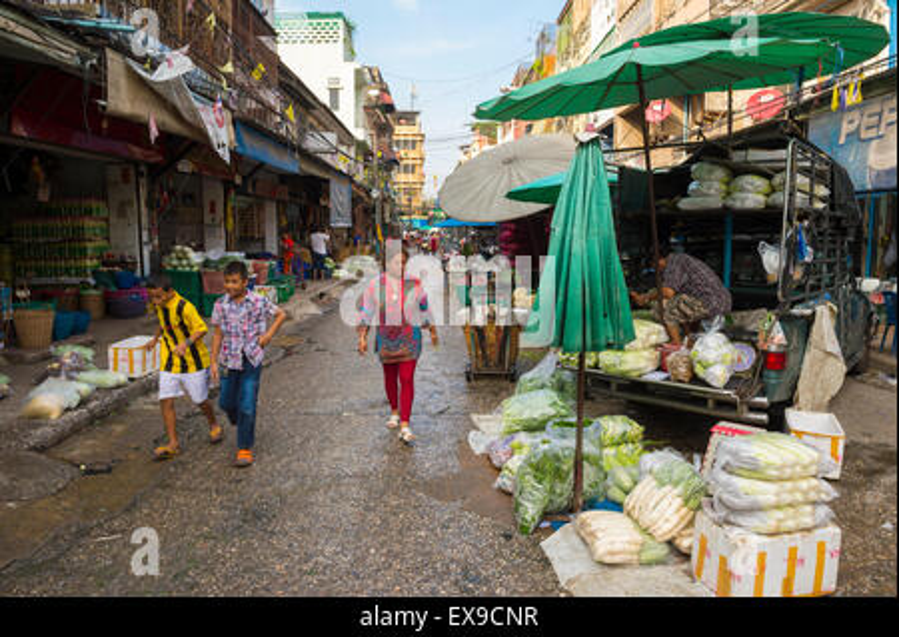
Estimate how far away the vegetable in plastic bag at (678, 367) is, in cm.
487.9
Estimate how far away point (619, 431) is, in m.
4.535
